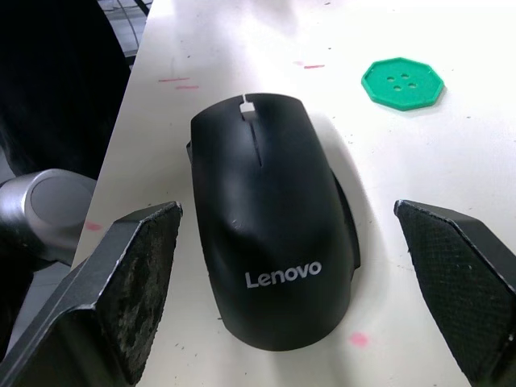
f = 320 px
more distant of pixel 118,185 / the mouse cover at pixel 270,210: pixel 118,185
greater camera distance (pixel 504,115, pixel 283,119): pixel 504,115
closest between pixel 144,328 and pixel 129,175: pixel 144,328
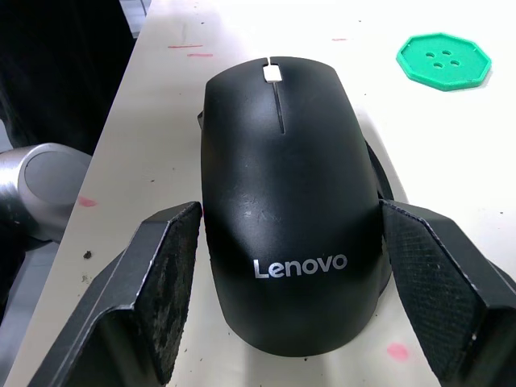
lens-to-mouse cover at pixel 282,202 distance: 9.7 cm
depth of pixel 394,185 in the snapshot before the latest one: 15.4 cm
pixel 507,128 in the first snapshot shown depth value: 17.1 cm
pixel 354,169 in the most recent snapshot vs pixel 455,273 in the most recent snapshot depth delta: 4.4 cm
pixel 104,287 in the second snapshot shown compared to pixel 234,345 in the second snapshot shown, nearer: pixel 104,287 in the second snapshot shown
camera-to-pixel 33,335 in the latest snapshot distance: 10.0 cm
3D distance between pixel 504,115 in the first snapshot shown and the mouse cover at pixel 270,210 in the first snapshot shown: 15.7 cm
